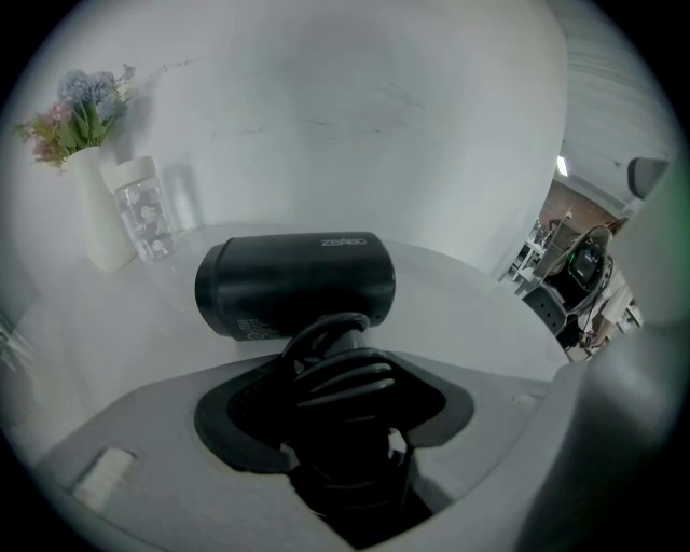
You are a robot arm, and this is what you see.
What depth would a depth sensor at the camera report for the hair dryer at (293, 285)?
4.0 in
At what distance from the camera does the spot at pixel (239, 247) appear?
3.9 in
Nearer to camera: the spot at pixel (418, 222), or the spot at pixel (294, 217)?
the spot at pixel (294, 217)
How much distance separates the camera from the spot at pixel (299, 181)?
11.0 in
